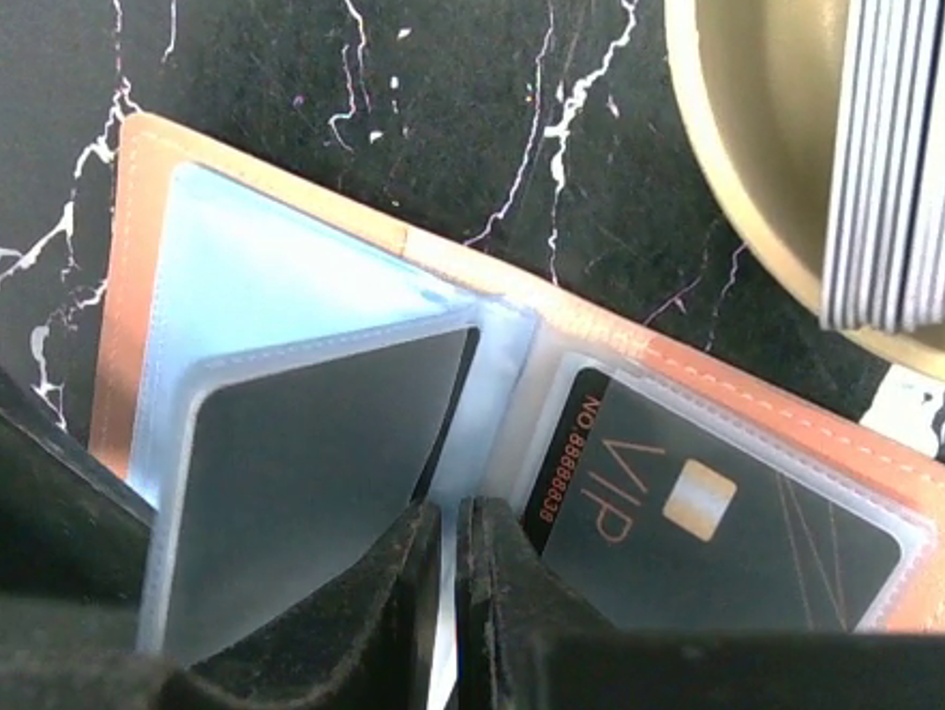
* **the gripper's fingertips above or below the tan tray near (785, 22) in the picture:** Below
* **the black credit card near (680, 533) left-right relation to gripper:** Right
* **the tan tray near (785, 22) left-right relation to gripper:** Right
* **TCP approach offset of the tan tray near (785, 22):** 22 millimeters
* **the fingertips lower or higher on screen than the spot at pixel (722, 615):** Higher
